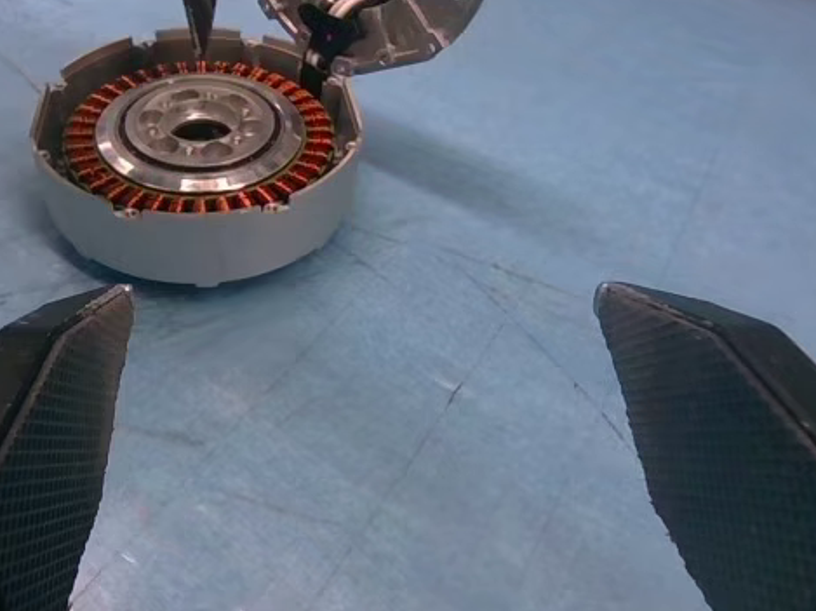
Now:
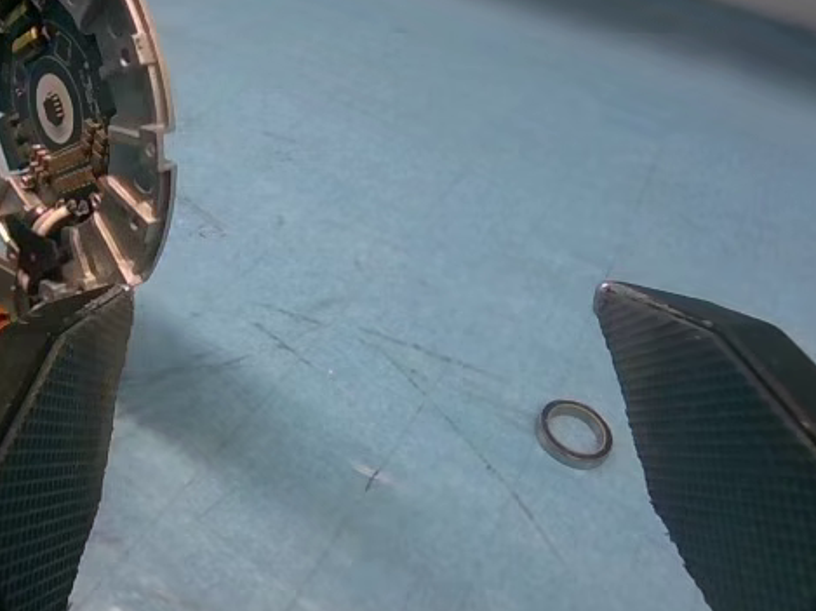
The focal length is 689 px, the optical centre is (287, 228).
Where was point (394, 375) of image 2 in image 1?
[474, 293]
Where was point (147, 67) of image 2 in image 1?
moved
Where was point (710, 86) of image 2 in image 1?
[806, 13]
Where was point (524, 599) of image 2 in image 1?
[616, 515]
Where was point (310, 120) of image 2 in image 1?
hidden
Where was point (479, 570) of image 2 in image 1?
[568, 485]
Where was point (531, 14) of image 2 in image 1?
out of view
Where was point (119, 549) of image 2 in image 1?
[202, 451]
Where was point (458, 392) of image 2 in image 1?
[541, 312]
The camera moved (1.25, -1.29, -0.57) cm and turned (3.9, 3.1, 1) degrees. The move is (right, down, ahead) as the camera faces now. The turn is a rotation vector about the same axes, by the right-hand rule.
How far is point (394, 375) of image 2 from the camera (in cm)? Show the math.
Match in image 1: (474, 293)
Lens distortion: small
Corrected for the turn = (474, 293) rotated by (-3.9, -3.1, -1) degrees = (437, 337)
Shift in x = 437 - 394 = 43 px
Pixels from centre = 437 - 287 = 150 px
Depth = (focal length × move right - pixels from centre × move ahead) / shift = (689 × 1.25 - 150 × (-0.57)) / 43 = (861.25 - (-85.5)) / 43 = 946.75 / 43 = 22.0 cm
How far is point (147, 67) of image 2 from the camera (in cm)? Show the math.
Match in image 1: it moved, so can't triangulate
Estimated depth ≈ 13.1 cm
